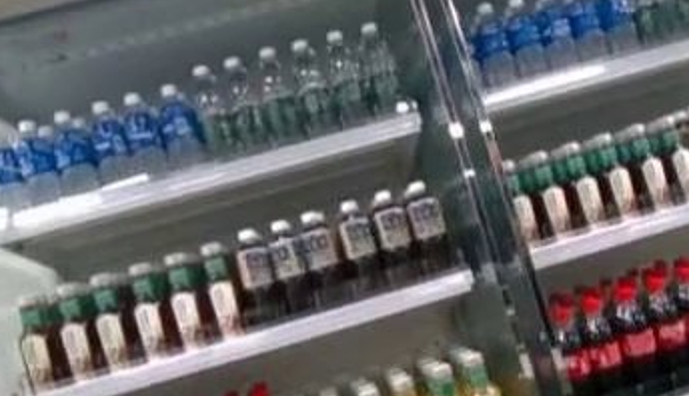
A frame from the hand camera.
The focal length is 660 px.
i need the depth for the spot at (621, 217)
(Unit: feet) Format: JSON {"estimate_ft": 4.5}
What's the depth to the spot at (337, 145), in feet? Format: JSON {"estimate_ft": 4.4}
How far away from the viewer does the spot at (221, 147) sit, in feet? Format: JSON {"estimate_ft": 4.6}
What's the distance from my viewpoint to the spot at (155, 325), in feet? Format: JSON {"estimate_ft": 4.2}
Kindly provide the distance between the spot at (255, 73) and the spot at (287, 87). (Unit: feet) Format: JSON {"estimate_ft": 0.3}
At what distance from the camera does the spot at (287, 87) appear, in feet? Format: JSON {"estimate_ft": 4.6}
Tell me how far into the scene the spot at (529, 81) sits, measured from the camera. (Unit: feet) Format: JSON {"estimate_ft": 4.6}
